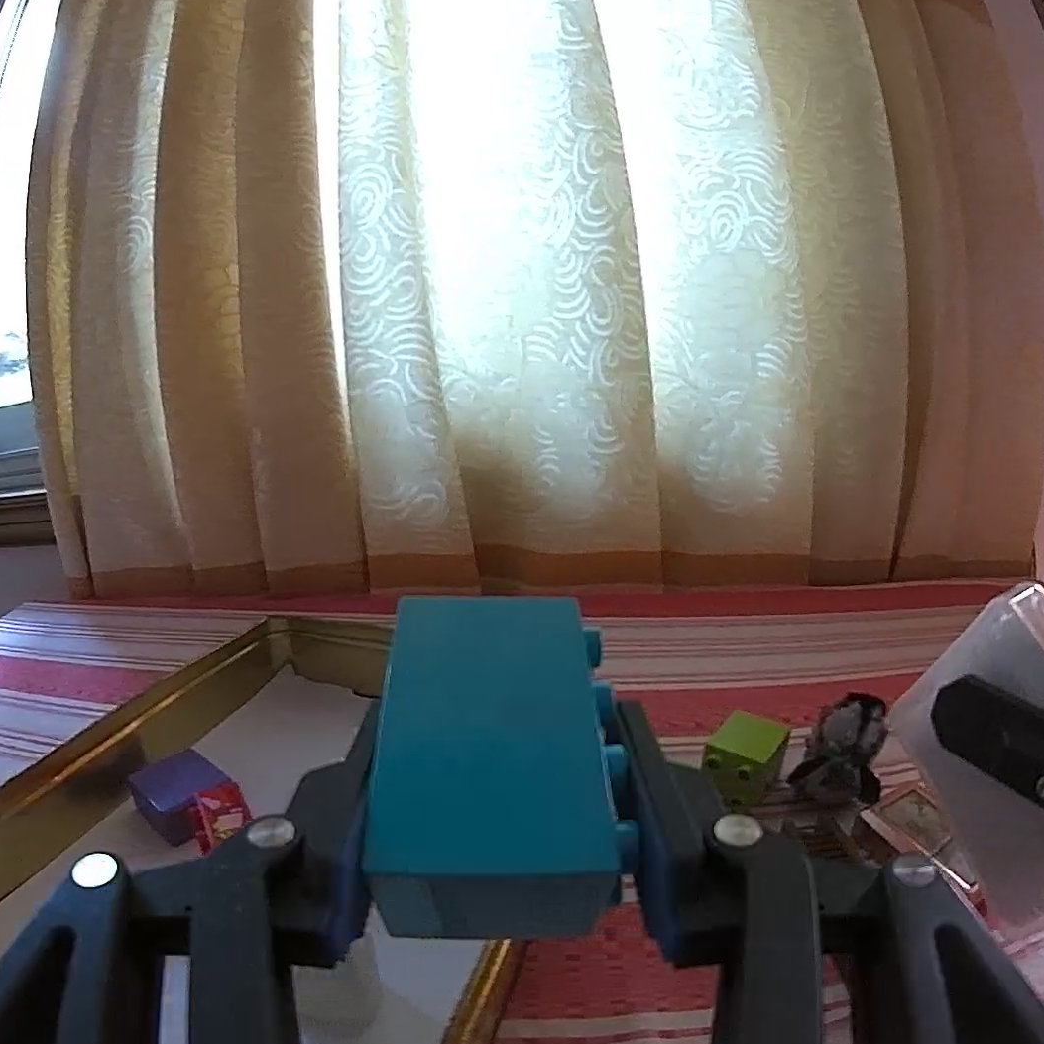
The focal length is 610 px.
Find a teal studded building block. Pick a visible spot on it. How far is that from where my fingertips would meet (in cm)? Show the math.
Where the fingertips would meet: at (503, 721), depth ≈ 13.1 cm
Teal studded building block: at (491, 813), depth ≈ 8.5 cm
Forward = object depth - fingertip depth = 8.5 - 13.1 = -4.6 cm
Right of the fingertips ≈ -0.2 cm
Down from the fingertips ≈ 0.3 cm
Distance = sqrt(forward^2 + right^2 + down^2) = sqrt((-4.6)^2 + (-0.2)^2 + 0.3^2) = 4.6 cm
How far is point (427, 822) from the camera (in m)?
0.084
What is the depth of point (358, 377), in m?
0.439
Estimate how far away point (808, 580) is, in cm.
54.1
